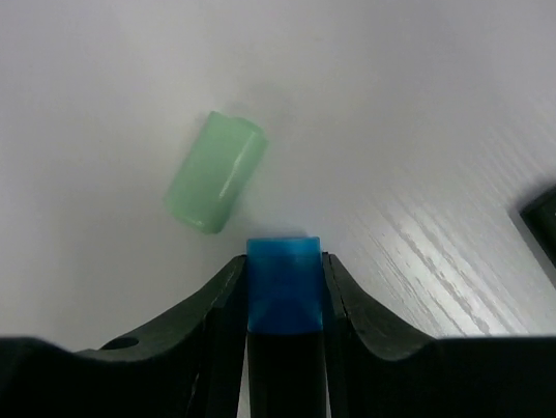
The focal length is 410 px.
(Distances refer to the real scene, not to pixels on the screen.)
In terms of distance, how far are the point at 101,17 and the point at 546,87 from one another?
16.9cm

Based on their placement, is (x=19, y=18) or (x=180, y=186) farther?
(x=19, y=18)

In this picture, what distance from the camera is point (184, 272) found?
0.149m

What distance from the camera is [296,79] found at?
152 millimetres

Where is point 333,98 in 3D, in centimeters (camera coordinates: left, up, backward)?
(-2.1, 4.1, -15.1)

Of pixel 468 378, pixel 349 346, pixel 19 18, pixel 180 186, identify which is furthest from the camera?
pixel 19 18

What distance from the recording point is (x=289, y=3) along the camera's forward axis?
6.05 inches

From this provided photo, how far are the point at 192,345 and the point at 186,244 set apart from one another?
0.257 feet

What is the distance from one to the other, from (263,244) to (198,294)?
1.43 inches

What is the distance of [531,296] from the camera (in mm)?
143

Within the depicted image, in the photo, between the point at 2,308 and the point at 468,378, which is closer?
the point at 468,378

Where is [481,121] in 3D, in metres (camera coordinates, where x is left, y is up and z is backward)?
(-0.076, 0.032, -0.148)

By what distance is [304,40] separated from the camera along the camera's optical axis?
153 millimetres

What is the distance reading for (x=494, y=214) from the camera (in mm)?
146

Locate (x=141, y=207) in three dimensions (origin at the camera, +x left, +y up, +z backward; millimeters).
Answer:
(49, 0, -151)

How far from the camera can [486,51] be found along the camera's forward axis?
150 millimetres

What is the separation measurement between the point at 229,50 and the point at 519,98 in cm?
11.0

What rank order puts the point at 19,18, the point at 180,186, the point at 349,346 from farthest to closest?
the point at 19,18, the point at 180,186, the point at 349,346

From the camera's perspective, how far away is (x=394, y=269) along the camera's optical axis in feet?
0.478

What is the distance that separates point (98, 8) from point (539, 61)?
16.8 cm

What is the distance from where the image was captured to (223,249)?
0.487 ft

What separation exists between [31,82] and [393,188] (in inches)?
5.48

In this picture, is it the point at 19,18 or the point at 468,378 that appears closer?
the point at 468,378
